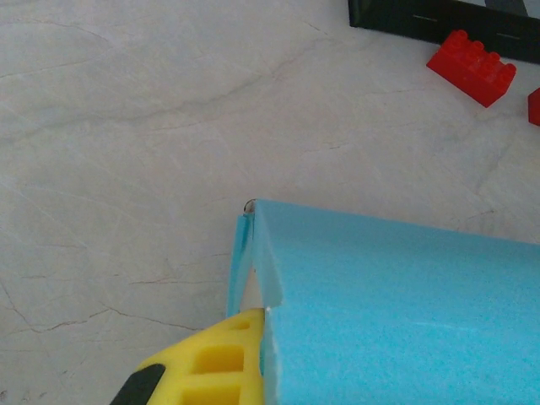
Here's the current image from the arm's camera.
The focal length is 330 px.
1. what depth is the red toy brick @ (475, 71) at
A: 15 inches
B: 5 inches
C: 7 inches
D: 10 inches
D
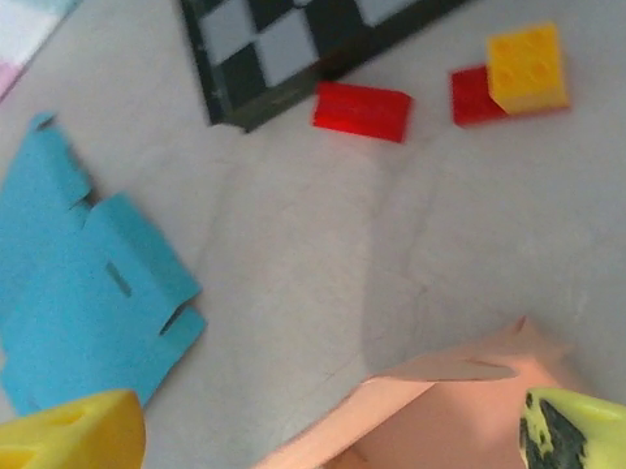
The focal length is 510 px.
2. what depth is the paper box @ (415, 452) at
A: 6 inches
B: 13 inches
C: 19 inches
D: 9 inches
B
